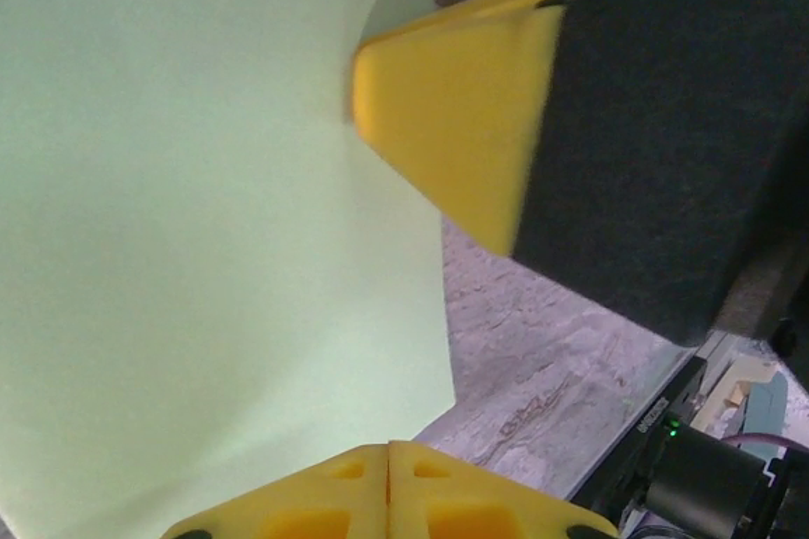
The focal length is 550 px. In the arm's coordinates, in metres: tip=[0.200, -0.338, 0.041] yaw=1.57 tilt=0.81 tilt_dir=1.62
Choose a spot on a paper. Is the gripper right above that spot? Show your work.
Paper: at (175, 209)
Going straight down, the gripper lands at: (282, 400)
Gap right in the image ~ -0.017 m
Gap up in the image ~ 0.044 m
Image right, in the arm's axes = (cos(yaw), sin(yaw)) = (cos(1.57), sin(1.57)) = (0.001, 1.000)
Image up, in the arm's axes = (-sin(yaw), cos(yaw)) = (-1.000, 0.001)
Move = gap right * image right + gap up * image up = -0.017 * (0.001, 1.000) + 0.044 * (-1.000, 0.001) = (-0.044, -0.017) m
Target = tip + move = (0.200, -0.338) + (-0.044, -0.017) = (0.156, -0.355) m
Length of the move = sqrt((-0.044)**2 + (-0.017)**2) = 0.047 m
Lined up (within 0.02 m)? 0.047 >= 0.02, so no
